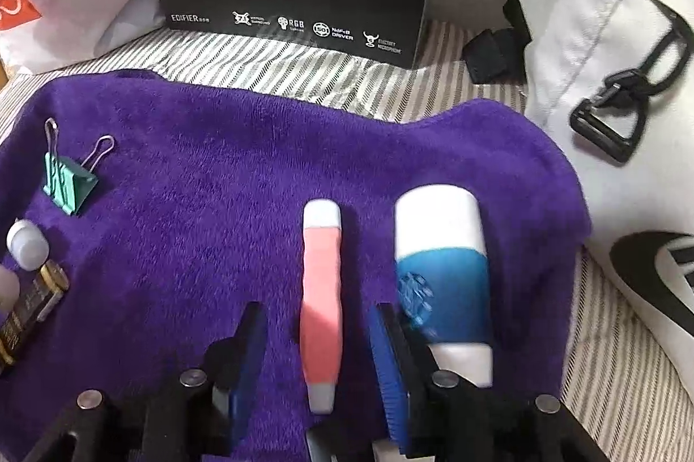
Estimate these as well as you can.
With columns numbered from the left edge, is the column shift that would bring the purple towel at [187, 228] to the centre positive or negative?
positive
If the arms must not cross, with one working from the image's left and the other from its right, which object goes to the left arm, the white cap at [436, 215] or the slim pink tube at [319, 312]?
the slim pink tube
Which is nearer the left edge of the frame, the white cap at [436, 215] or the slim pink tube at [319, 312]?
the slim pink tube
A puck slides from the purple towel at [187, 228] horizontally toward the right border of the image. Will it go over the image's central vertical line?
yes
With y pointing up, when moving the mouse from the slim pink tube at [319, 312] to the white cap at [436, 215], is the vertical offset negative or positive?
positive
